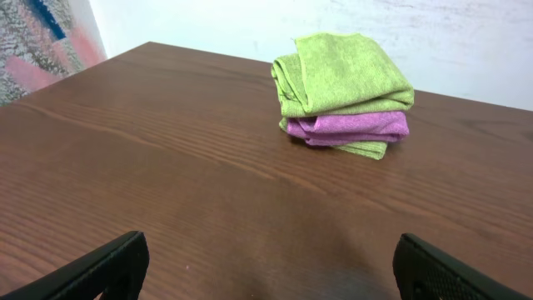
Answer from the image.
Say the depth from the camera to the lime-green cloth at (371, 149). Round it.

~36 centimetres

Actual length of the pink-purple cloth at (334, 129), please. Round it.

~15 centimetres

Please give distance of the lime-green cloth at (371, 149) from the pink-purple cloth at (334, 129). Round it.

~7 centimetres

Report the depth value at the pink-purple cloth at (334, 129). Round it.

~32 centimetres

